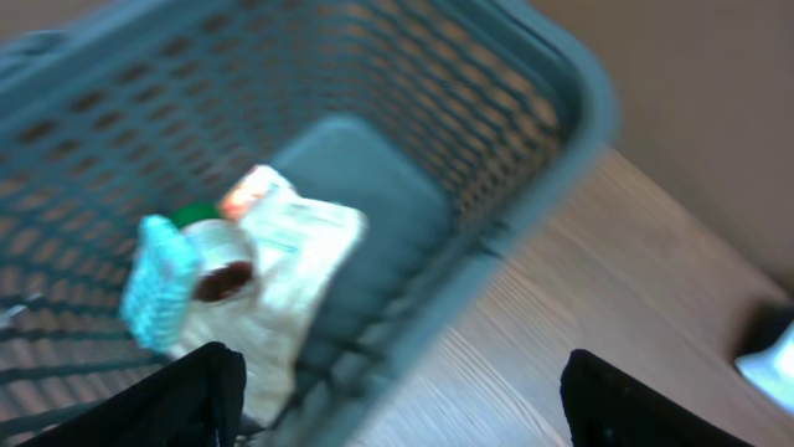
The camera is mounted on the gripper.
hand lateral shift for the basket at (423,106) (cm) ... right 2.6
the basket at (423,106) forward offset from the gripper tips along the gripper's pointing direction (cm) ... 36.6
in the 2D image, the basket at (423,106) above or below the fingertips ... above
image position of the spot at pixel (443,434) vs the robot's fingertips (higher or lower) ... lower
